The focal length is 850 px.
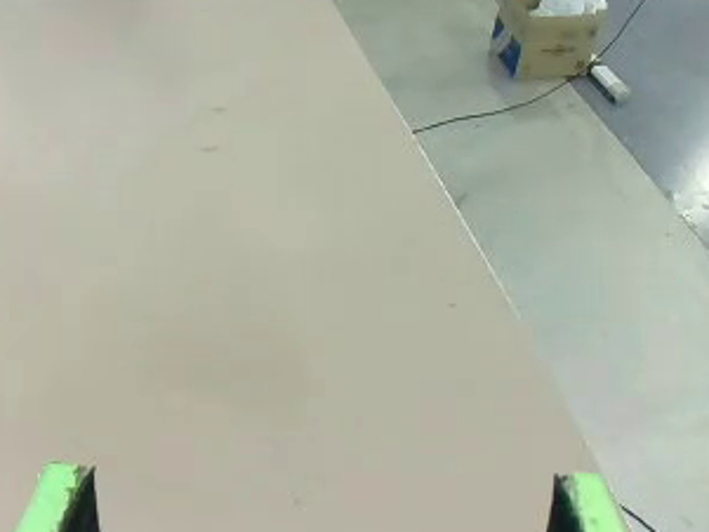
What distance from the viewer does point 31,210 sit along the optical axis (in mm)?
690

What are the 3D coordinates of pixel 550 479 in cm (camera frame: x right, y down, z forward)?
(13.7, 14.7, 56.6)

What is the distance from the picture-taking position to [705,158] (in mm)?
2424

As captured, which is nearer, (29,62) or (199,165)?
(199,165)

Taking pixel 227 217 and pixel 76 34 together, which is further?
pixel 76 34

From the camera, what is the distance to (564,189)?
2228 millimetres

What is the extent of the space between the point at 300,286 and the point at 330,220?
80mm

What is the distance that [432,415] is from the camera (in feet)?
1.950

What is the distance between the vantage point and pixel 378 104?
841 millimetres

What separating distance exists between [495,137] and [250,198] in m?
1.726

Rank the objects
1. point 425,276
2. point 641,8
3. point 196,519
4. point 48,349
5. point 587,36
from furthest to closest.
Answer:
point 641,8, point 587,36, point 425,276, point 48,349, point 196,519

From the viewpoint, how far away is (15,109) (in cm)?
78.2

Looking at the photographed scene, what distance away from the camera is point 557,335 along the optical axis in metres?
1.881

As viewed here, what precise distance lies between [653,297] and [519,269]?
346 millimetres

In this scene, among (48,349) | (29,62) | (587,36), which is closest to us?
(48,349)

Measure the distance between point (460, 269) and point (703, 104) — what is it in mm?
2268

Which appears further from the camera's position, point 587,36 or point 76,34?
point 587,36

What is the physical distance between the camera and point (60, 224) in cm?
68.2

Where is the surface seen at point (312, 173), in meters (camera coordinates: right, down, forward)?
(-0.038, -0.083, 0.756)

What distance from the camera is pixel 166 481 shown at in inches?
21.06

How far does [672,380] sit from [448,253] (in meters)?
1.320

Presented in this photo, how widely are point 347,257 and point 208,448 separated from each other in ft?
0.684

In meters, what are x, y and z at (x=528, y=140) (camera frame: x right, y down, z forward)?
(0.501, -0.355, 2.369)
